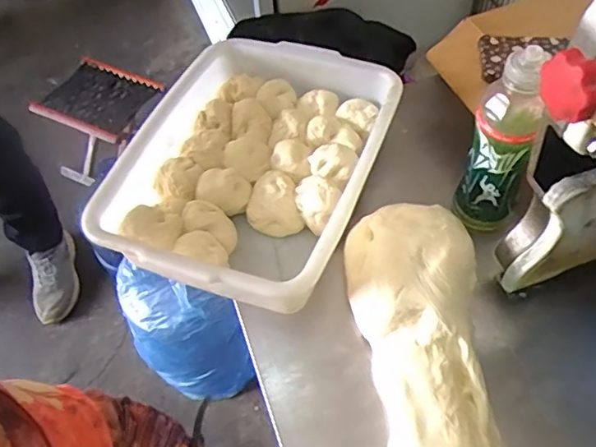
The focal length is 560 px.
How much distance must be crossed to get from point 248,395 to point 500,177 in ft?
3.167

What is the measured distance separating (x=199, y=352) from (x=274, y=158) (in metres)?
0.615

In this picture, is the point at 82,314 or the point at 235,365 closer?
the point at 235,365

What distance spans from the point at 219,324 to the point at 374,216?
57.0 cm

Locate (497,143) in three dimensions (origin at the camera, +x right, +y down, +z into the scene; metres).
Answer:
(0.198, -0.080, 0.560)

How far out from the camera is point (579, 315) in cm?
62.0

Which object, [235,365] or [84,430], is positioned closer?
[84,430]

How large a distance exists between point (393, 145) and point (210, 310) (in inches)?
20.57

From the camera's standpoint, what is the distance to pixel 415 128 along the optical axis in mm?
776

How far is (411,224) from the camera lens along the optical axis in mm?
587

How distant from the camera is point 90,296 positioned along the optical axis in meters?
1.529

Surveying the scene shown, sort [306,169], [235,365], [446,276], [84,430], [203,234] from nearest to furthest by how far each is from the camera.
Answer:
[84,430]
[446,276]
[203,234]
[306,169]
[235,365]

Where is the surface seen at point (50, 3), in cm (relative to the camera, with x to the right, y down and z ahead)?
(-91.2, -81.1, 207.9)

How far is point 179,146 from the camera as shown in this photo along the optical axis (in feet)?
2.317

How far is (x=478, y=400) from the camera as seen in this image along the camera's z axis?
528 millimetres

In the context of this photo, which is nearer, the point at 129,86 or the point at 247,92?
the point at 247,92

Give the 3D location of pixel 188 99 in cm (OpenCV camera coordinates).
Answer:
(-14.0, -15.9, 72.1)

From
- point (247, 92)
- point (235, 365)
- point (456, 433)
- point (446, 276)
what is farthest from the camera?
point (235, 365)

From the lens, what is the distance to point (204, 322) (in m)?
1.088

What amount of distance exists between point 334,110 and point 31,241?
97.8cm

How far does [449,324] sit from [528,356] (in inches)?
3.94

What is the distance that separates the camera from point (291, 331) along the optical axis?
1.980ft

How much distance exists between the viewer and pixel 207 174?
67.8 centimetres
